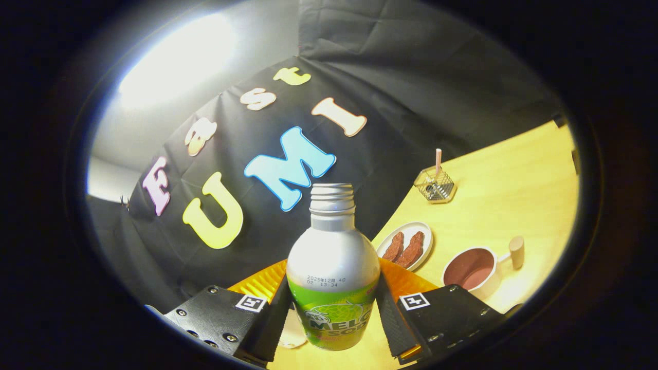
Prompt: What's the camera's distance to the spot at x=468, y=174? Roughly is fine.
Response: The spot at x=468, y=174 sits about 410 millimetres away.

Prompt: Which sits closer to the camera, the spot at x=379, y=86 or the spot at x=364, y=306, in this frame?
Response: The spot at x=364, y=306, I think.

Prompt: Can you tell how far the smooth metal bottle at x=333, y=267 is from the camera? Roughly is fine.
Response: I'd estimate 84 millimetres.

